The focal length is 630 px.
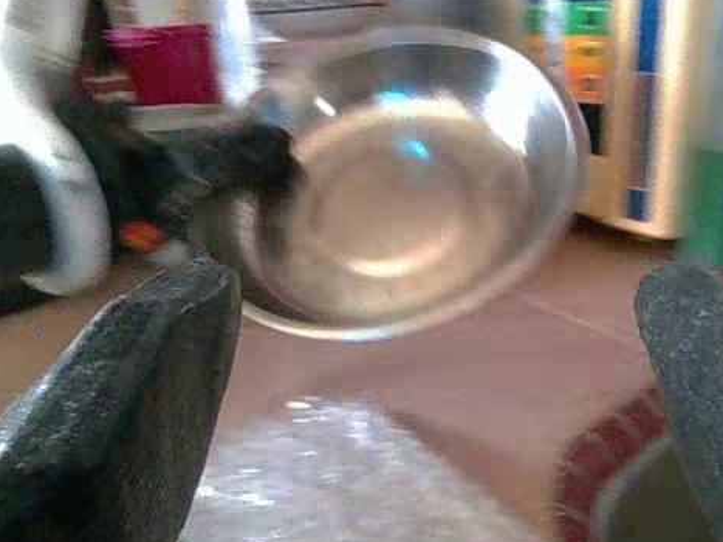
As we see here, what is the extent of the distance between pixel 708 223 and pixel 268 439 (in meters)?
0.257

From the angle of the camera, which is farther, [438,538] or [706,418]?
[438,538]

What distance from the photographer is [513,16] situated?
0.381m

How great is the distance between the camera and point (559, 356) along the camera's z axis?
11.57 inches

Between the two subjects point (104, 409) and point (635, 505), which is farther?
point (635, 505)

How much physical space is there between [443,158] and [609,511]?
163 mm

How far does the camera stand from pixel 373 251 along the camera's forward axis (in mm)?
266

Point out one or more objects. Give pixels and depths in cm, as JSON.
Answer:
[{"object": "bowl", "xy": [406, 181], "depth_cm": 27.9}]

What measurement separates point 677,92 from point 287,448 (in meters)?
0.273

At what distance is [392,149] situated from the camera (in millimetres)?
293

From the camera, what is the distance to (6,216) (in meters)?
0.187

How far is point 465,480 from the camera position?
0.702 ft

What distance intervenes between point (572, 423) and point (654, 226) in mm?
169

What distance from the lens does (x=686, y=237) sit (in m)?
0.348

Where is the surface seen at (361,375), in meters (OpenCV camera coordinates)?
(0.000, 0.047, 0.282)

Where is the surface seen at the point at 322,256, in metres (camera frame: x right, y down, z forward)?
(-0.016, -0.007, 0.267)

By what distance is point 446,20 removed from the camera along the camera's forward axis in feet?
1.249

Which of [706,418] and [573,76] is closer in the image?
[706,418]
